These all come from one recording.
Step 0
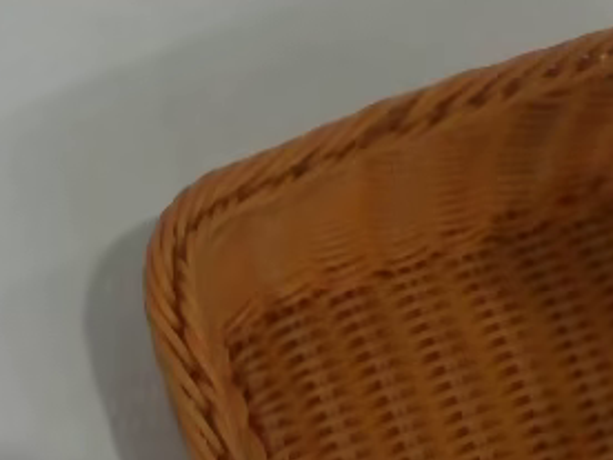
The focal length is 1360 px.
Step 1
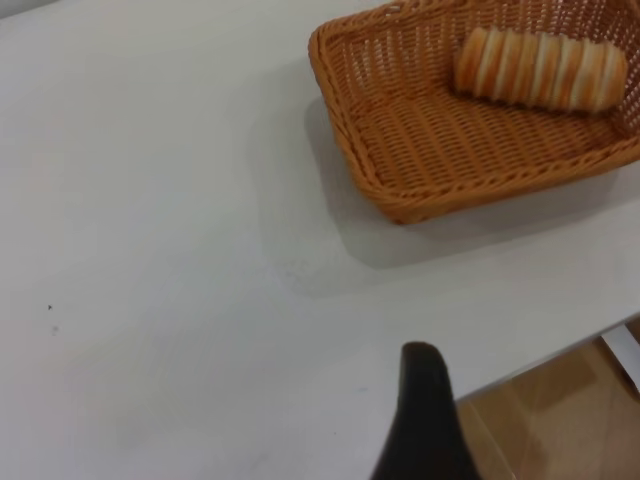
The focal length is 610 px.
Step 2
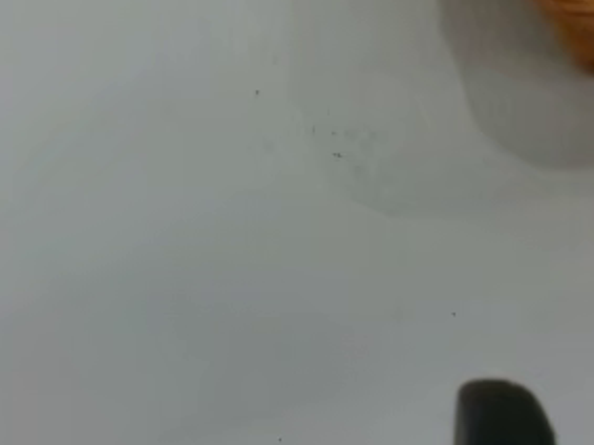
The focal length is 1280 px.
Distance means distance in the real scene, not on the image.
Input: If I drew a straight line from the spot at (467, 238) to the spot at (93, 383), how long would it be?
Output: 14.6 cm
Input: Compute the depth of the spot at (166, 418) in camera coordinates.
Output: 45.4 cm
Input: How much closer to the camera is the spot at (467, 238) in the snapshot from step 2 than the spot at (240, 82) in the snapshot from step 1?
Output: 14.6 cm
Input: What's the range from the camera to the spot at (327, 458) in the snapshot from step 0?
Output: 46.4 cm
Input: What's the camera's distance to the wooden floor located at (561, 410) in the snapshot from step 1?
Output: 148.5 cm
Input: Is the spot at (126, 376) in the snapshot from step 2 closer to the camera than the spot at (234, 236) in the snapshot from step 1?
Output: yes
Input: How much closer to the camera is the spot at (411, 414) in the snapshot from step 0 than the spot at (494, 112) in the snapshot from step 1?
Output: 10.4 cm
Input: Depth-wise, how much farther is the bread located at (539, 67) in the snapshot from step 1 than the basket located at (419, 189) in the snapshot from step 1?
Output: 9.8 cm
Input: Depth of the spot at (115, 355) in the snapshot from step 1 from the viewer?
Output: 48.8 cm
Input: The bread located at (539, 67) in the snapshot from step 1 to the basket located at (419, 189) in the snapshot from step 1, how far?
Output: 19.2 cm
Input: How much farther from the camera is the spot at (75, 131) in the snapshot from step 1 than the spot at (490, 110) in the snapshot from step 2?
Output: 9.6 cm
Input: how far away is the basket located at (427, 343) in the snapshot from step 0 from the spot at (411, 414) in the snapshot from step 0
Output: 2.7 cm
